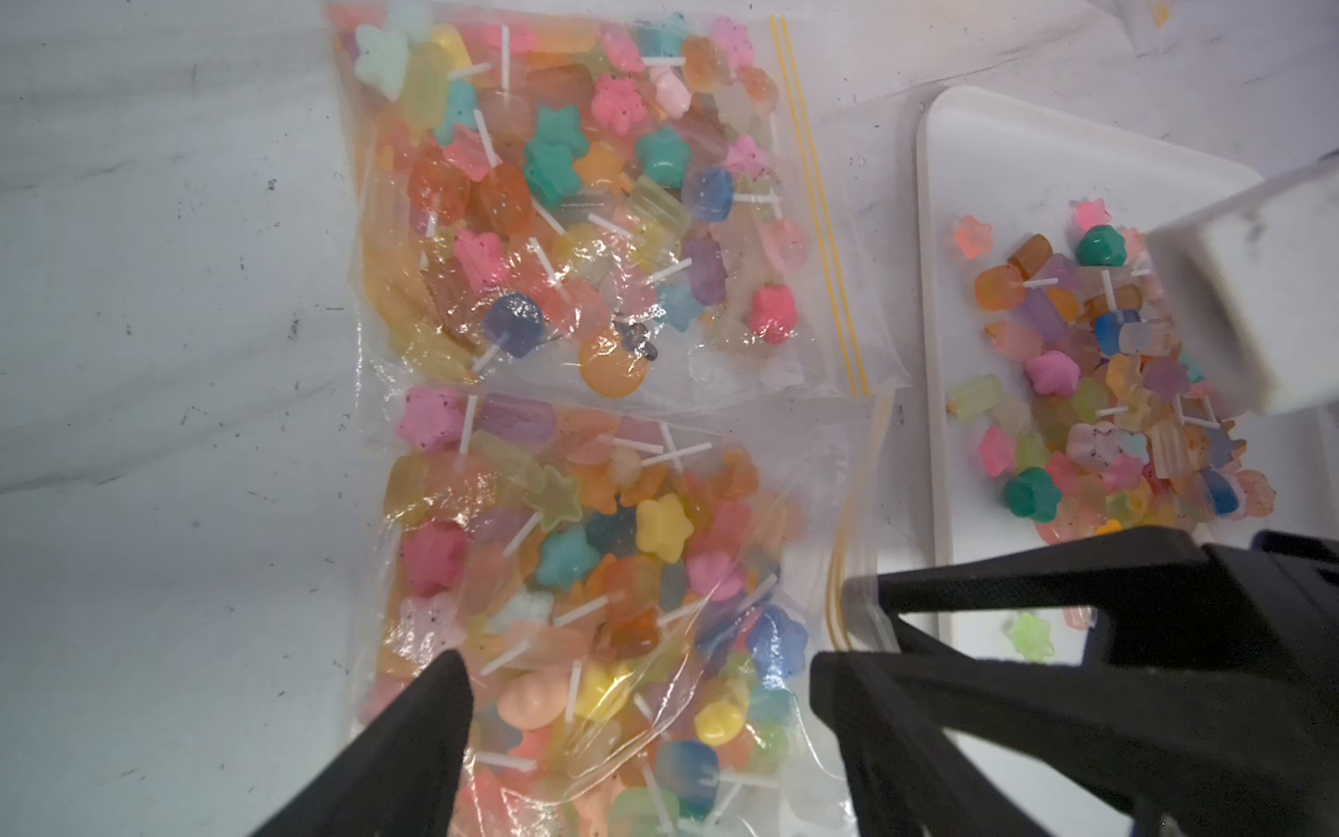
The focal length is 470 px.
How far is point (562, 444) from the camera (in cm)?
17.3
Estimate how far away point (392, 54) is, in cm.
16.8
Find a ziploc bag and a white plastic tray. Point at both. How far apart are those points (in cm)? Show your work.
Ziploc bag: pixel (607, 550), depth ≈ 16.7 cm
White plastic tray: pixel (1011, 161), depth ≈ 25.9 cm
Difference in the image plane ≈ 27.6 cm
Depth difference = 25.9 − 16.7 = 9.2 cm
Distance = √(difference in the image plane² + depth difference²) = √(27.6² + 9.2²) = 29.1 cm
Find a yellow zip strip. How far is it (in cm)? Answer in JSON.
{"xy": [802, 161], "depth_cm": 22.8}
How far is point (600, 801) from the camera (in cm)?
15.6
